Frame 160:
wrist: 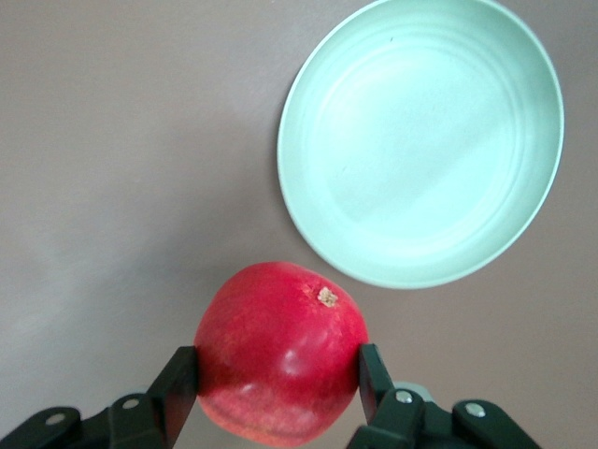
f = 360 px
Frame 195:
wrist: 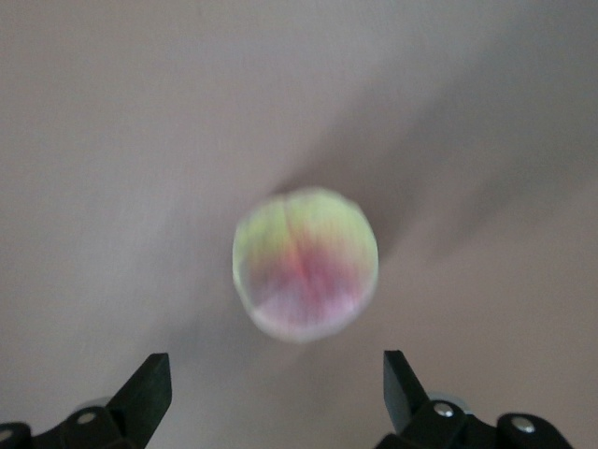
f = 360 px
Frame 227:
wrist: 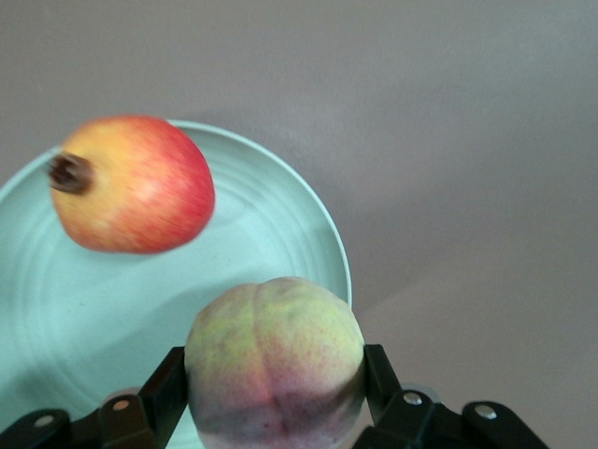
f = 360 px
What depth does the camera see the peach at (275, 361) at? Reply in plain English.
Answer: From the lens, the peach at (275, 361) is about 121 mm away.
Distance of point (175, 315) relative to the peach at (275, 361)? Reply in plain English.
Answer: The distance from the peach at (275, 361) to point (175, 315) is 133 mm.
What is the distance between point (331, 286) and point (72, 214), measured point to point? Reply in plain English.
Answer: The distance of point (331, 286) from point (72, 214) is about 154 mm.
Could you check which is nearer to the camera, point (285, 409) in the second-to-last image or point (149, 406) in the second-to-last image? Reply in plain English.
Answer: Of point (285, 409) in the second-to-last image and point (149, 406) in the second-to-last image, nearest the camera position is point (149, 406) in the second-to-last image.
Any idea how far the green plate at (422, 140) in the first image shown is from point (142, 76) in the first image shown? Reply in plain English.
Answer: The estimated distance from point (142, 76) in the first image shown to the green plate at (422, 140) in the first image shown is 227 mm.
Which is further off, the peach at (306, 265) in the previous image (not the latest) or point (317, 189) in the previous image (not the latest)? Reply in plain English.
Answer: For the peach at (306, 265) in the previous image (not the latest) versus point (317, 189) in the previous image (not the latest), the deeper object is point (317, 189) in the previous image (not the latest).
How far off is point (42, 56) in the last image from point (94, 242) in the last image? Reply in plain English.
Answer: Going straight from point (94, 242) in the last image to point (42, 56) in the last image covers 130 mm.
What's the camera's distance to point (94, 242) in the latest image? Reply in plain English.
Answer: The distance between the lens and point (94, 242) in the latest image is 168 mm.
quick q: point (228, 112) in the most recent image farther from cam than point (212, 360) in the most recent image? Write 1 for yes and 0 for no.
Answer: 1
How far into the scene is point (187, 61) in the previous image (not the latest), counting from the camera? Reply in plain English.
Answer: The distance from the camera to point (187, 61) in the previous image (not the latest) is 196 mm.
